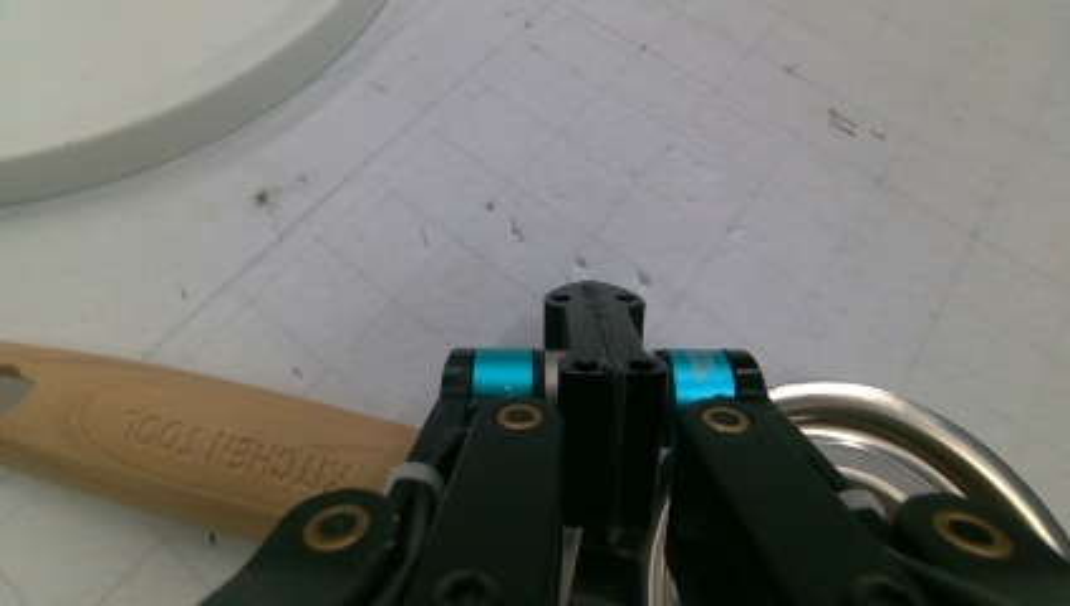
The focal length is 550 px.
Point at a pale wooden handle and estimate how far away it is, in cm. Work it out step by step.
Position in the image: (190, 443)
Opposite edges: (177, 515), (210, 380)
Apparent size = sqrt((210 - 177)**2 + (515 - 380)**2) = 139 px
Real size ~ 2.3 cm
Depth = focal length * real size / apparent size = 550 * 2.3 / 139 = 9.1 cm
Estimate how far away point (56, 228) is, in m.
0.118
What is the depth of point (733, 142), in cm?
13.7
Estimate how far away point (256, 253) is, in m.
0.117
